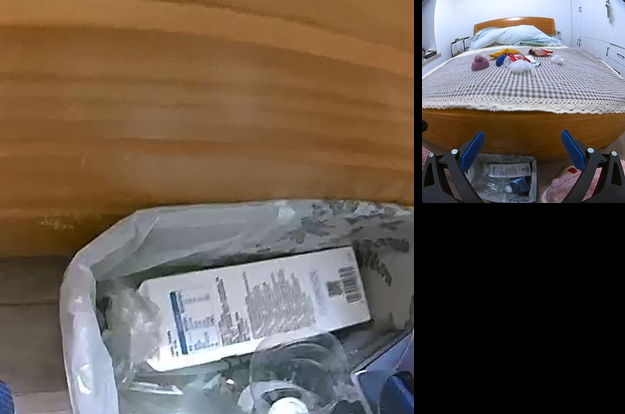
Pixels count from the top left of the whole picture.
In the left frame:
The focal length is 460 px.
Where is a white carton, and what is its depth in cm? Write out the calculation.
Pixel: (253, 307)
Endpoints: (242, 264), (259, 349)
Apparent size = sqrt((259 - 242)^2 + (349 - 264)^2) = 87 px
True size: about 6.6 cm
Depth = focal length * true size / apparent size = 460 * 6.6 / 87 = 34.9 cm
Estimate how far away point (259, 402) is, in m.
0.34
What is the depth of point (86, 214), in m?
0.26
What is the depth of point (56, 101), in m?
0.15
